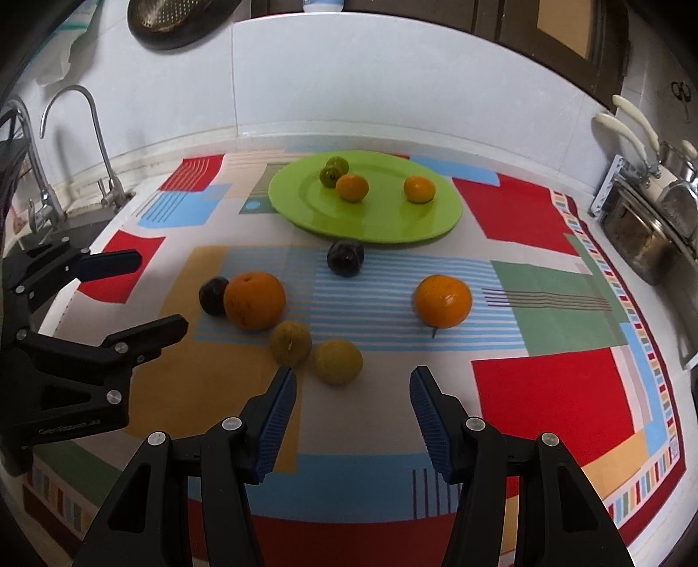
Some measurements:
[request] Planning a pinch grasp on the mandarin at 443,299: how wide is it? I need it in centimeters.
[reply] roughly 4.1 cm
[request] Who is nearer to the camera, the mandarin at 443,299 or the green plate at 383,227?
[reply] the mandarin
